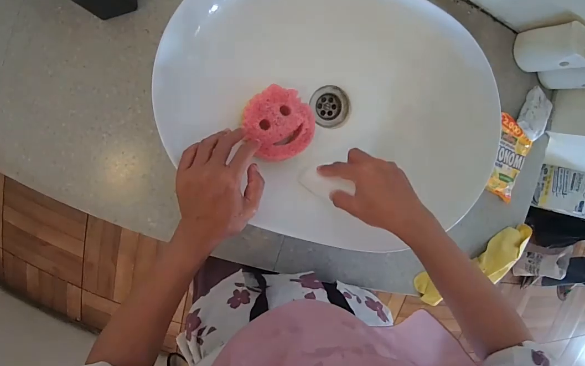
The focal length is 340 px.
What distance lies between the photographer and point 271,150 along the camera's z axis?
1.473ft

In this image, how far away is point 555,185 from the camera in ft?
3.011

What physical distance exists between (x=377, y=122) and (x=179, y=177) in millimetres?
303

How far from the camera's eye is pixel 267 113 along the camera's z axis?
44.4cm

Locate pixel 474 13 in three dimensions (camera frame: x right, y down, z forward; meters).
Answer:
(0.353, -0.321, 0.533)

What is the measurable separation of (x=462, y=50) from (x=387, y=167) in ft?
0.706

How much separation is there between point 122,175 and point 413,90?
47.2 centimetres

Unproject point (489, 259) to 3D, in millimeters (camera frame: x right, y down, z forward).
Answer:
(406, 171, 614)

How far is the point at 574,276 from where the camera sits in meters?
1.385

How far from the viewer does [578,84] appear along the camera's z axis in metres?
0.484

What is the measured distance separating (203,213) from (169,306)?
114 millimetres

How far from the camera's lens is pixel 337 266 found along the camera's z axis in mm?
589

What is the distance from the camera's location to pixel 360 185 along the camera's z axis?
38.4 cm

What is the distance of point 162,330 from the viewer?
1.121 feet

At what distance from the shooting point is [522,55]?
0.541 metres

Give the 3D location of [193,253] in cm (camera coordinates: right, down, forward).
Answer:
(-11.2, 8.2, 37.3)
